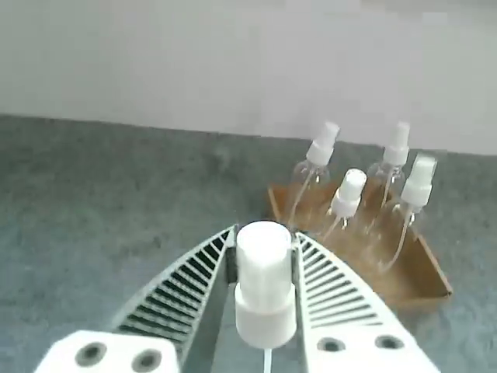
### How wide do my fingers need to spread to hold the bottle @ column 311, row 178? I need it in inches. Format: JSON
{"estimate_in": 1.6}

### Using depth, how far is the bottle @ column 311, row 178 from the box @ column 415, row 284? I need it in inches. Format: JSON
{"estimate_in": 6.4}

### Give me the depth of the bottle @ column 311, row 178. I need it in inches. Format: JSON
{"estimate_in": 14.0}

